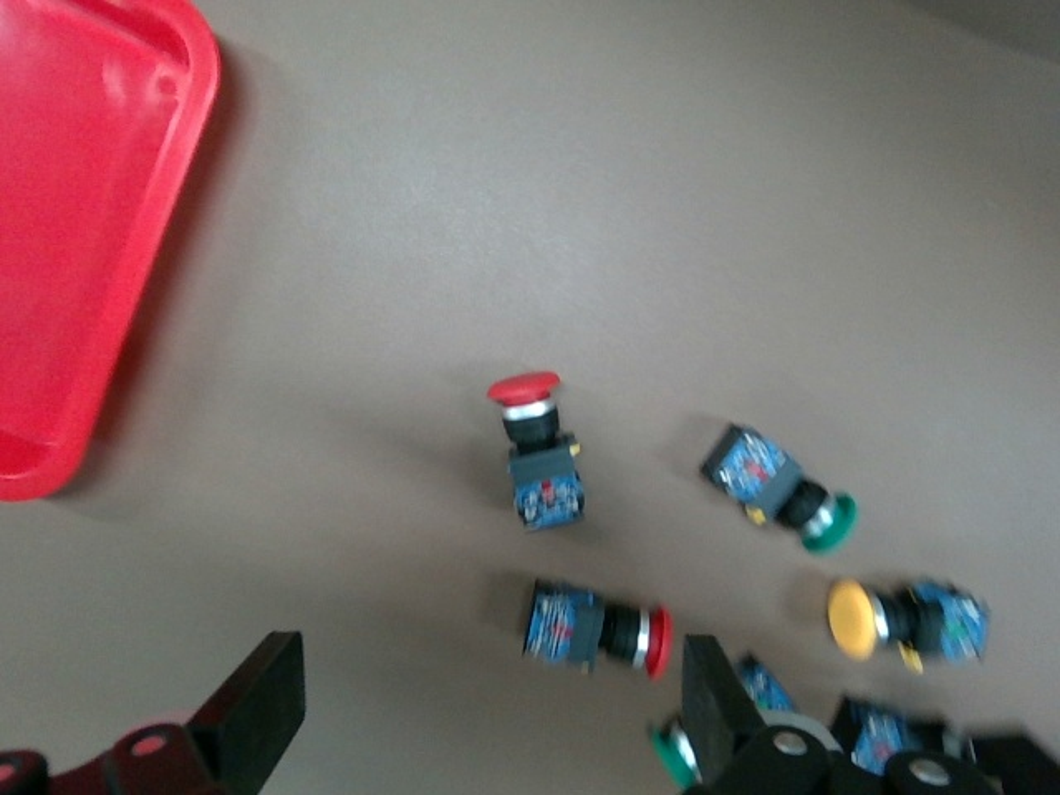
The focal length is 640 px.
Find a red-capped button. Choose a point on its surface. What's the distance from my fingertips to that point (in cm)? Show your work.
Where the fingertips would meet: at (494, 647), depth: about 16.4 cm
Red-capped button: at (520, 390), depth: about 32.2 cm
Forward = object depth - fingertip depth = 32.2 - 16.4 = 15.8 cm
Right of the fingertips: about 0.3 cm
Down from the fingertips: about -7.0 cm
Distance = sqrt(forward^2 + right^2 + down^2) = sqrt(15.8^2 + 0.3^2 + (-7.0)^2) = 17.3 cm
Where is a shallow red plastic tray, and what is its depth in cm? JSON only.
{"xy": [108, 81], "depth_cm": 32.4}
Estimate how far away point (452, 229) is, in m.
0.341
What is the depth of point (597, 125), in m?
0.337
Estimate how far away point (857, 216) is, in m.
0.347
